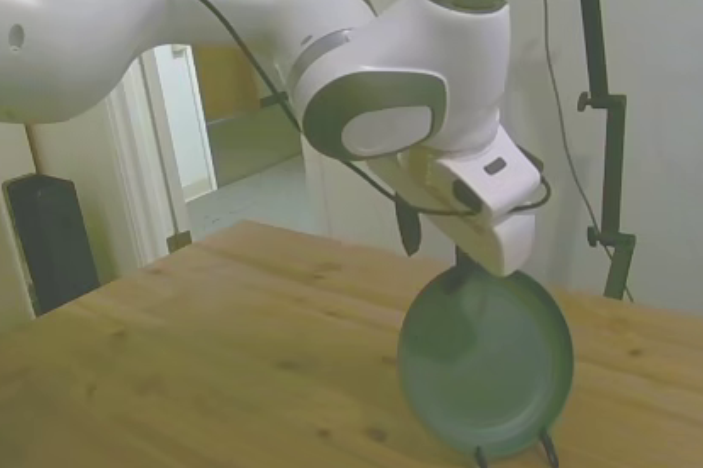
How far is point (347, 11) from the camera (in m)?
0.532
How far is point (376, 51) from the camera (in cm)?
48.1
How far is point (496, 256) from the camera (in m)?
0.582
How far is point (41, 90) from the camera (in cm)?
39.2
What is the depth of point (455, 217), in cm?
61.3
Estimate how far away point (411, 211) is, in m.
0.704
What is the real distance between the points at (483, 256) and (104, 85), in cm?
36.0
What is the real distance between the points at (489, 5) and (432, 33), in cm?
4.6
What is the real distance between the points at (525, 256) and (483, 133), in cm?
12.8
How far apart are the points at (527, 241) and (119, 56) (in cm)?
36.9
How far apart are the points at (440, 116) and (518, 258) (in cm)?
16.7
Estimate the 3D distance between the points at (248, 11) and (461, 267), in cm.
32.2
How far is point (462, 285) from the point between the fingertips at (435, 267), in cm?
5.3
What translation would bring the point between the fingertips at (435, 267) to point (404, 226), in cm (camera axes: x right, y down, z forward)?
-3.4, -4.6, -1.0
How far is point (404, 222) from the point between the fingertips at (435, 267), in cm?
6.2
